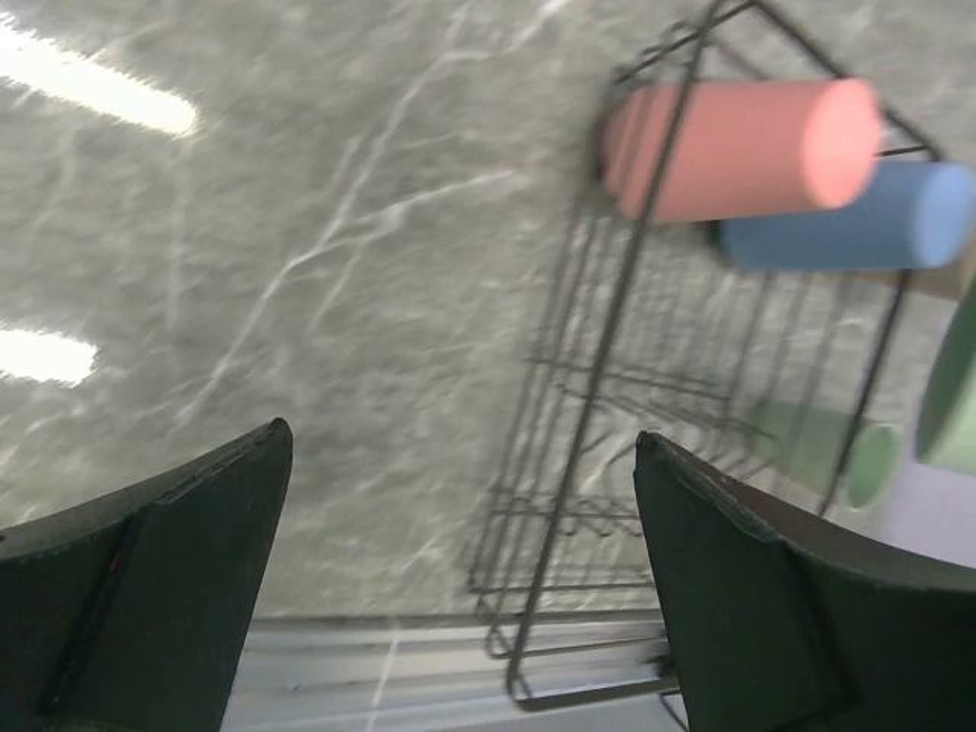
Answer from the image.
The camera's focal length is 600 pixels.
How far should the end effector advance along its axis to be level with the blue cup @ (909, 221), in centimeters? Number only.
20.4
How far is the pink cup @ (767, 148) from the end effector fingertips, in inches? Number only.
9.4
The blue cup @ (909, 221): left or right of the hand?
right
